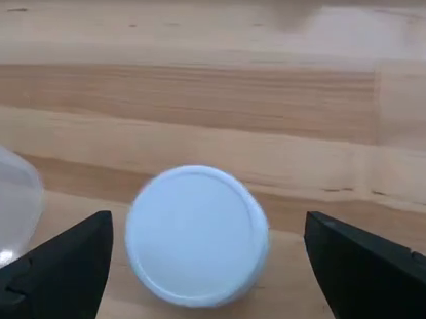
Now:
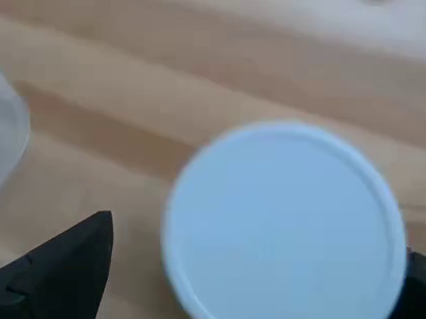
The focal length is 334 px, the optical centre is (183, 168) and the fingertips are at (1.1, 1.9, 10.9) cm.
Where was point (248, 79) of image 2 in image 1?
[200, 115]
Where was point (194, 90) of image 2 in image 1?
[160, 133]
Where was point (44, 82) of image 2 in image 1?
[47, 150]
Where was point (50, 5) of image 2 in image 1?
[39, 90]
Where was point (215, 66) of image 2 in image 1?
[172, 110]
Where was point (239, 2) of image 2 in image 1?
[181, 55]
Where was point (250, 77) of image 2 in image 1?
[201, 113]
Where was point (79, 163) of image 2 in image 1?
[85, 206]
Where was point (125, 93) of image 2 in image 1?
[108, 146]
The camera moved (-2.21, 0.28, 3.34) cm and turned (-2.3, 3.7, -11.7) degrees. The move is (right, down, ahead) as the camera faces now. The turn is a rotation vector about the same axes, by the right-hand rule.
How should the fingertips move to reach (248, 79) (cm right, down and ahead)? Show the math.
Match in image 1: (200, 115)
Lens distortion: small
Corrected for the turn = (200, 115) rotated by (2.3, -3.7, 11.7) degrees = (190, 104)
Shift in x = 190 - 248 = -58 px
Pixels from centre = 190 - 183 = 7 px
Depth = (focal length * move right - pixels from centre * move ahead) / shift = (334 * (-2.21) - 7 * 3.34) / (-58) = (-738.14 - 23.38) / (-58) = -761.52 / (-58) = 13.1 cm
Right of the camera = (x - centre x) * depth / focal length = (248 - 183) * 13.1 / 334 = 2.5 cm
Down from the camera = (y - centre y) * depth / focal length = (79 - 168) * 13.1 / 334 = -3.5 cm
Offset = (right, down, depth) - fingertips = (2.5, -3.5, 13.1) - (1.1, 1.9, 10.9) = (1.4, -5.4, 2.2) cm
Between the fingers? no
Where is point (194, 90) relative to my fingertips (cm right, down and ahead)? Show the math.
Match in image 1: (160, 133)
Lens distortion: small
Corrected for the turn = (160, 133) rotated by (2.3, -3.7, 11.7) degrees = (147, 113)
Shift in x = 147 - 194 = -47 px
Pixels from centre = 147 - 183 = -36 px
Depth = (focal length * move right - pixels from centre * move ahead) / shift = (334 * (-2.21) - (-36) * 3.34) / (-47) = (-738.14 - (-120.24)) / (-47) = -617.9 / (-47) = 13.1 cm
Right of the camera = (x - centre x) * depth / focal length = (194 - 183) * 13.1 / 334 = 0.4 cm
Down from the camera = (y - centre y) * depth / focal length = (90 - 168) * 13.1 / 334 = -3.1 cm
Offset = (right, down, depth) - fingertips = (0.4, -3.1, 13.1) - (1.1, 1.9, 10.9) = (-0.7, -5.0, 2.2) cm
Between the fingers? no
